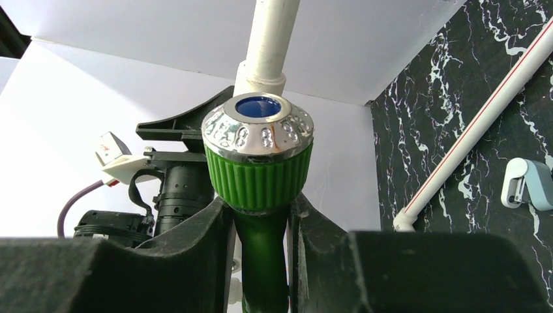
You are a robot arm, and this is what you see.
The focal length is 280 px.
Relative to the camera, the spot at pixel (370, 191) is deeper than the spot at pixel (1, 226) by 0.20 m.
Between the spot at pixel (422, 77) and the spot at pixel (375, 68), the object deeper in the scene is the spot at pixel (375, 68).
Seen from the camera, the spot at pixel (274, 30) lies at a depth of 0.16 m.
